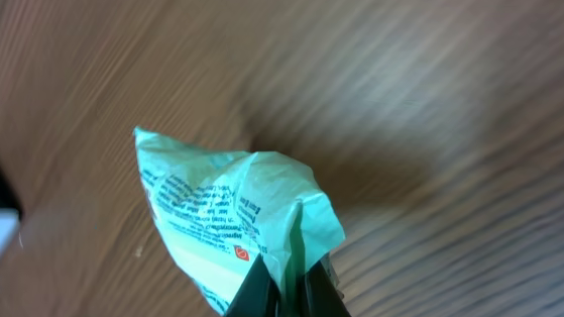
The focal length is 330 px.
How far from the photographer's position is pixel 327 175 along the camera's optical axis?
198mm

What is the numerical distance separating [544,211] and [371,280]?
0.095 meters

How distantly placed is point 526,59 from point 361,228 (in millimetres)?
119

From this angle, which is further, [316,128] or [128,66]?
[128,66]

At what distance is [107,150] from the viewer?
11.18 inches

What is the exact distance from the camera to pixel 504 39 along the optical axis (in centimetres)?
15.1

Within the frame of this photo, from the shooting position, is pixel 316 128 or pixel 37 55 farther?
pixel 37 55

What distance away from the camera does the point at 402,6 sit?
0.169m

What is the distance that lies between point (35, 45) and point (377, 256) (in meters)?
0.356

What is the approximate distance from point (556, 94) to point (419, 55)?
6.3cm

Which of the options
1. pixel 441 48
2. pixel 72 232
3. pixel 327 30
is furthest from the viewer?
pixel 72 232

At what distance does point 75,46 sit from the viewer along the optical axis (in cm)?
28.7

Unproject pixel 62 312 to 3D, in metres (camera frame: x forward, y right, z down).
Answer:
(0.345, -0.228, 0.160)

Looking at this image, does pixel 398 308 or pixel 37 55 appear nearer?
pixel 398 308

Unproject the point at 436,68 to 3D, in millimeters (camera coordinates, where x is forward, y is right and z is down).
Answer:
(165, 79, -46)

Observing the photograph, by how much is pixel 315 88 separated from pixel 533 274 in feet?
0.482

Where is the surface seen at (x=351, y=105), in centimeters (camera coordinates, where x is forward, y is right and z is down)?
(18.7, 4.0, -3.0)

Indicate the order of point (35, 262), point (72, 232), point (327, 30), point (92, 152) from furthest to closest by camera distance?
point (35, 262)
point (72, 232)
point (92, 152)
point (327, 30)

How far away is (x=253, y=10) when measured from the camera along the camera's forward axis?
0.679ft

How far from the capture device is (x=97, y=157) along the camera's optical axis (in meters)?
0.291

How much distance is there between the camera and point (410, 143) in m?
0.175

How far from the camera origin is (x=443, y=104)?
16.6cm

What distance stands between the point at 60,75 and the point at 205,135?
174 millimetres
